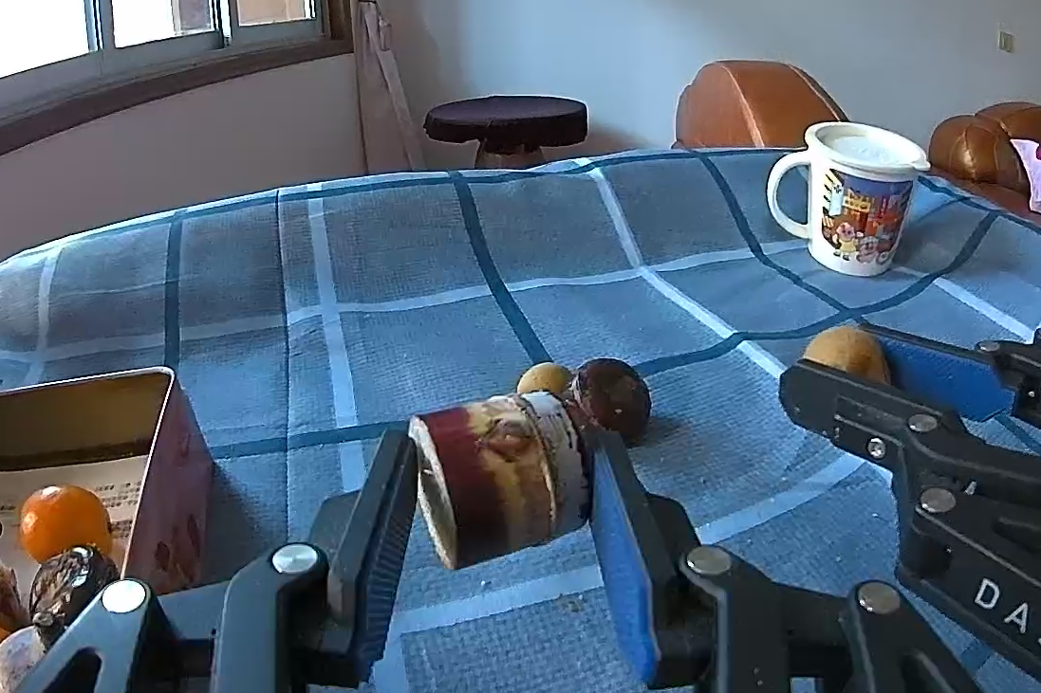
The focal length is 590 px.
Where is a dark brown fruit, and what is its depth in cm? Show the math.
Location: (608, 391)
Opposite edges: (575, 372), (649, 417)
Size in the image = √((649 − 575)² + (417 − 372)²) = 87 px
True size ≈ 3.8 cm
Depth = focal length × true size ÷ size in the image = 590 × 3.8 ÷ 87 = 25.8 cm
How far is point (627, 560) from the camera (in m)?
0.082
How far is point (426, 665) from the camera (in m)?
0.155
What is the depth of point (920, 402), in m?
0.108
